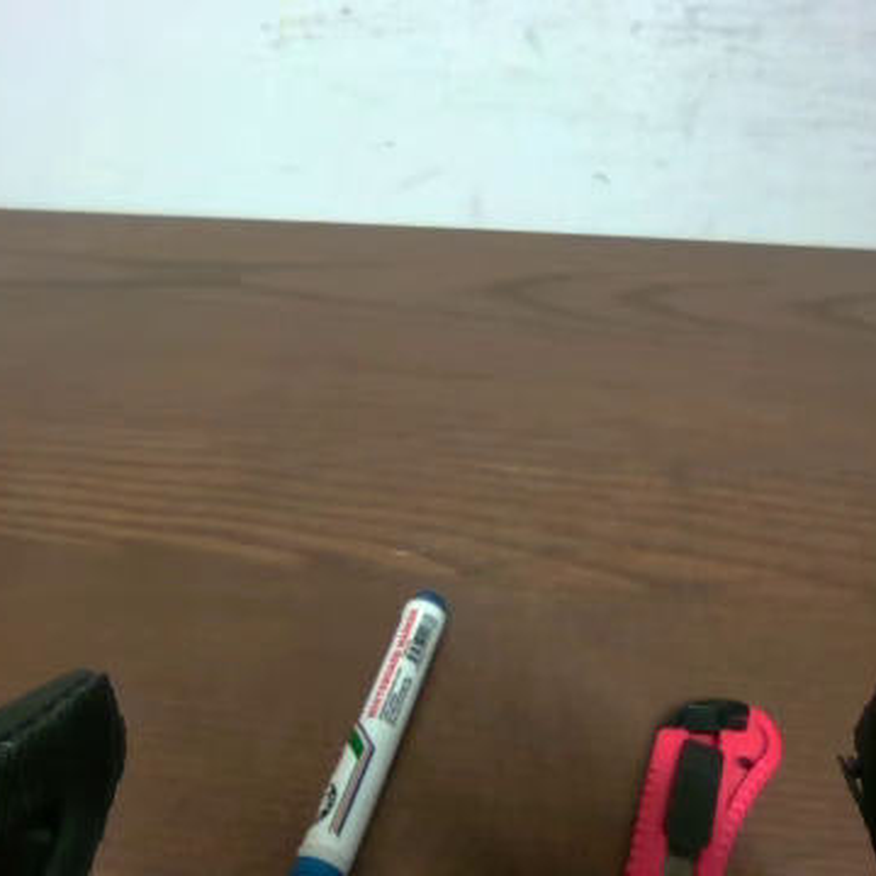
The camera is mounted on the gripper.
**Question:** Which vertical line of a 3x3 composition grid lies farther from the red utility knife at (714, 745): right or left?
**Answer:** left

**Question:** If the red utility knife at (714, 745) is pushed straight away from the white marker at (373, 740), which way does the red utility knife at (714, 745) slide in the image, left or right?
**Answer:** right

